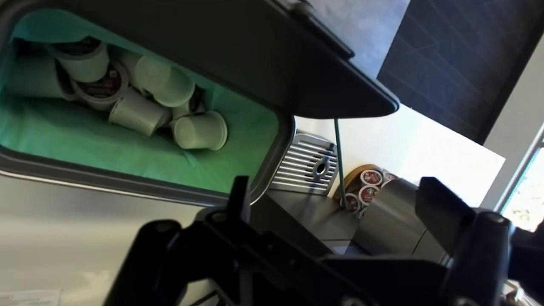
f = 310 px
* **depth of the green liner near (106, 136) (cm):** 31
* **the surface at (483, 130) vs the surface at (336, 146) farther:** surface at (483, 130)
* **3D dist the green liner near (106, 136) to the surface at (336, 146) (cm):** 45
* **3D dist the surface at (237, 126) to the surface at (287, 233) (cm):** 21
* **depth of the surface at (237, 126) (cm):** 37
